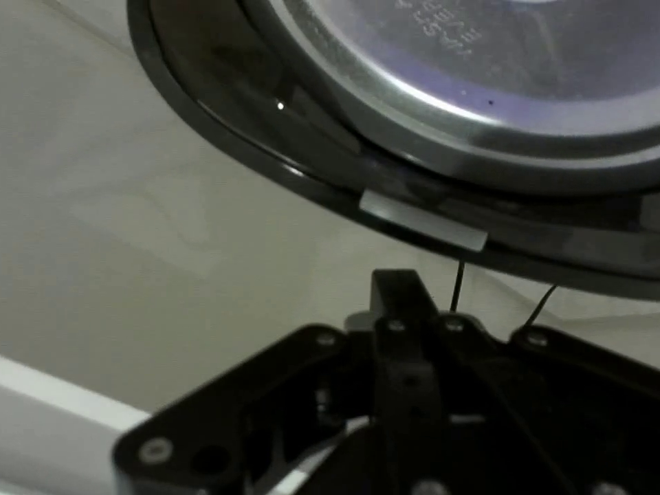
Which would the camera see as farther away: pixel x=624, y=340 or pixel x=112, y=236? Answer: pixel x=624, y=340
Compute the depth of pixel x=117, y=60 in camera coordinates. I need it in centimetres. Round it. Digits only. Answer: 56
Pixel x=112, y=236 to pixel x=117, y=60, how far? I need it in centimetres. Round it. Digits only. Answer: 21
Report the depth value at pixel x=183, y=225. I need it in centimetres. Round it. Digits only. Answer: 55
